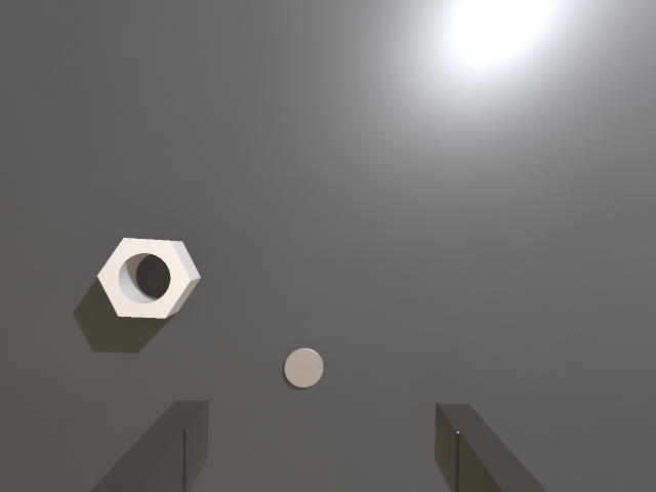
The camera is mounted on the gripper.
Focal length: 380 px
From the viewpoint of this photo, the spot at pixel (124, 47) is 20 cm away.
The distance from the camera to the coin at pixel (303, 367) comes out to 21 cm.
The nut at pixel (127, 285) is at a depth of 19 cm.
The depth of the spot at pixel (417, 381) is 22 cm.
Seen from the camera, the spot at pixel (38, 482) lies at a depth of 20 cm.
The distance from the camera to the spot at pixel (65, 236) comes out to 20 cm.
